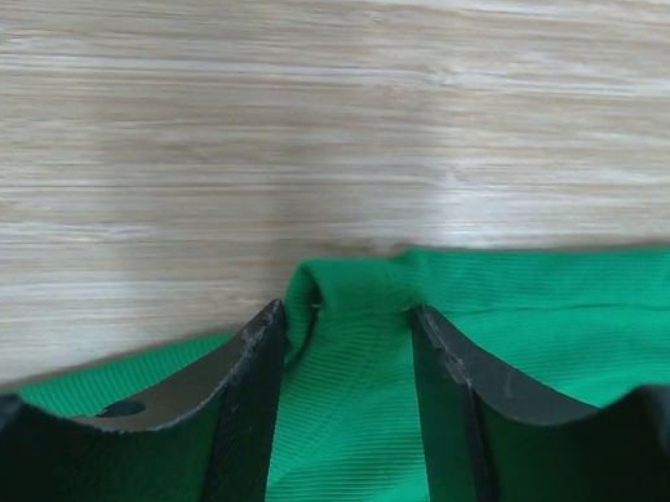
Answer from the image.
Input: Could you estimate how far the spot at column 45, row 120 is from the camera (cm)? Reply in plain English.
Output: Roughly 14.0 cm from the viewpoint.
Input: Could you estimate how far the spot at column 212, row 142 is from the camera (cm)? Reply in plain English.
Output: Roughly 14.6 cm from the viewpoint.
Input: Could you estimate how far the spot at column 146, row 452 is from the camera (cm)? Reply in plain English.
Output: Roughly 4.9 cm from the viewpoint.
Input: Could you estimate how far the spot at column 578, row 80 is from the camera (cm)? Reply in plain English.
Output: Roughly 15.4 cm from the viewpoint.
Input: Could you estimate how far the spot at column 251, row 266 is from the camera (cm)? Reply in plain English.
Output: Roughly 15.3 cm from the viewpoint.
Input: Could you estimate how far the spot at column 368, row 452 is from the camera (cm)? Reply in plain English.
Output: Roughly 16.4 cm from the viewpoint.
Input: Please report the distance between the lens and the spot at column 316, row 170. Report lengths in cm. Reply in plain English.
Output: Estimated at 15.0 cm.
